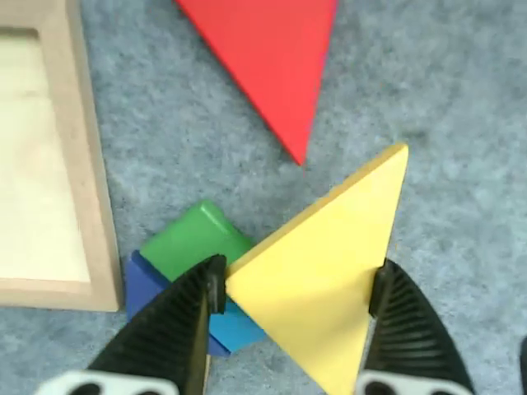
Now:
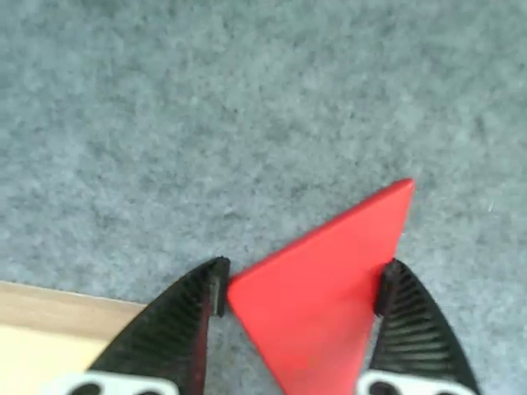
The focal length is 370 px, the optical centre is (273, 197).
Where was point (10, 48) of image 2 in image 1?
out of view
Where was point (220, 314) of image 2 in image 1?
on the gripper
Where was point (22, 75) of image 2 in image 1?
out of view
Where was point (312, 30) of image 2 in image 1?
out of view
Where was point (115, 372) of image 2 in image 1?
on the gripper
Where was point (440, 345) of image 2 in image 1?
on the gripper
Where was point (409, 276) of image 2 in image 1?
on the gripper
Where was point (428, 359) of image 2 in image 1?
on the gripper
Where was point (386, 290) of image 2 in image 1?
on the gripper
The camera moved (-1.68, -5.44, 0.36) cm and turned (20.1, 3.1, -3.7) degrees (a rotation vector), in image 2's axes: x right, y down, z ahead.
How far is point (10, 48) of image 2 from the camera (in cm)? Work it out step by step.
In image 1: out of view, so can't triangulate
Estimated depth ≈ 11.5 cm
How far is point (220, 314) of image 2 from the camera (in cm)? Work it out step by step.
In image 1: it moves with the camera, so can't triangulate
Estimated depth ≈ 10.8 cm
